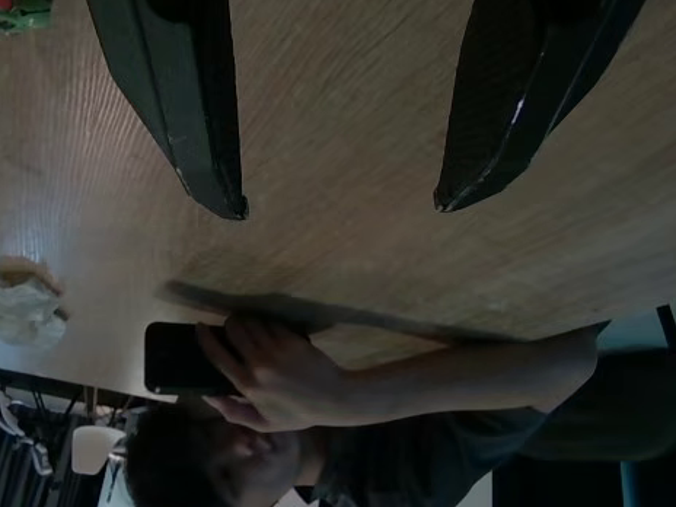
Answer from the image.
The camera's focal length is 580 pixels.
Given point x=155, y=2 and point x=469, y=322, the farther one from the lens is point x=469, y=322.
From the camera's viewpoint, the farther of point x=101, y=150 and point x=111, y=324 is point x=111, y=324.
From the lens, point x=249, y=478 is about 66.1 centimeters away.
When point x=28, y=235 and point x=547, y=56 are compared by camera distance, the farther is point x=28, y=235.
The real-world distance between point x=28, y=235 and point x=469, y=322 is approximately 35.3 centimeters.
